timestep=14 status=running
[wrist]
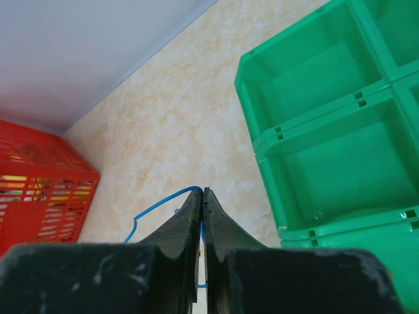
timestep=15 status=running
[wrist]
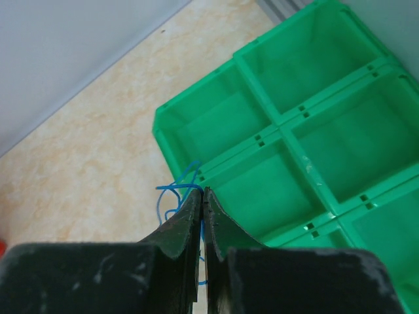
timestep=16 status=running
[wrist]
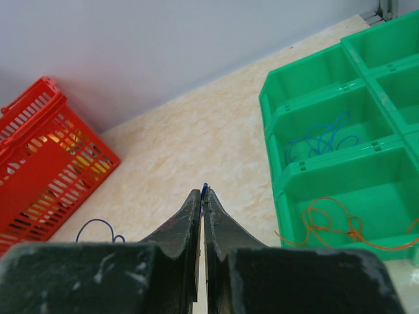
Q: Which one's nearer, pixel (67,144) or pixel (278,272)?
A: pixel (278,272)
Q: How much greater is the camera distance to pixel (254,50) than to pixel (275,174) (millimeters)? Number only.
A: 287
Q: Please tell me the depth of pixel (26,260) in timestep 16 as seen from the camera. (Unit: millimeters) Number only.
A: 32
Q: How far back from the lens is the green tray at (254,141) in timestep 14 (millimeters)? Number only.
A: 358
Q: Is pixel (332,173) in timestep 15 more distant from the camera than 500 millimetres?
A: No
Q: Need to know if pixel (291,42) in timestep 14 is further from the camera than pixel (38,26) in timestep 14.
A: No
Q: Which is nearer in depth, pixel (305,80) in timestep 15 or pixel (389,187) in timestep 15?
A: pixel (389,187) in timestep 15
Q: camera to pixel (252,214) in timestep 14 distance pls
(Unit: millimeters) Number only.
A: 396
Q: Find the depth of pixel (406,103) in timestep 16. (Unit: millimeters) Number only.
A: 395
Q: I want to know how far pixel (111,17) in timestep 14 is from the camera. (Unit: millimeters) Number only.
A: 479
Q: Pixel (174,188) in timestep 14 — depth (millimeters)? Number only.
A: 494
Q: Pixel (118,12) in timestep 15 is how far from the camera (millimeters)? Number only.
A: 448
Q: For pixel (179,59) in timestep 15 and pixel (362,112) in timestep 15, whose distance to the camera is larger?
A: pixel (179,59) in timestep 15
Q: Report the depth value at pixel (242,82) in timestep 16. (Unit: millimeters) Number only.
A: 669
